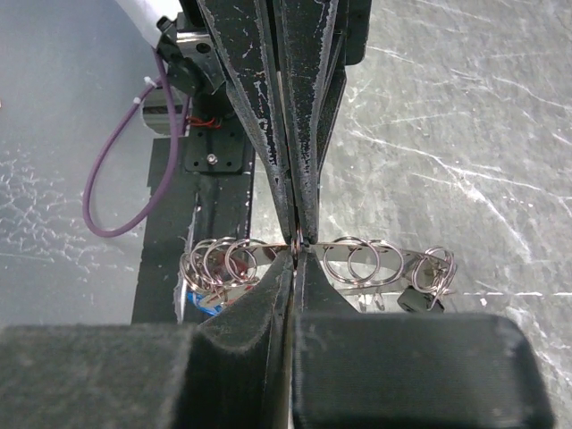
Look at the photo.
[request] Guess how far the surface at [22, 300] is from the lens. Tell me briefly.
[reply] Looks like 44.8 centimetres.
[request] 30 centimetres — is the surface at [127, 118] closer than that to the camera?
[reply] No
[request] Can you estimate how far the surface at [29, 169] is from the surface at [51, 127]? Tell me briefly.
[reply] Roughly 6.1 centimetres.
[request] The surface at [349, 62] or the surface at [155, 212], which one's closer? Tell me briefly.
[reply] The surface at [349, 62], I think.
[request] Give me the range from the camera to the surface at [29, 169]. Tell me briefly.
[reply] Somewhere near 50.3 centimetres.
[request] How far does the surface at [474, 21] lie from the point of view of this shot? Tell me briefly.
[reply] Approximately 51.3 centimetres.
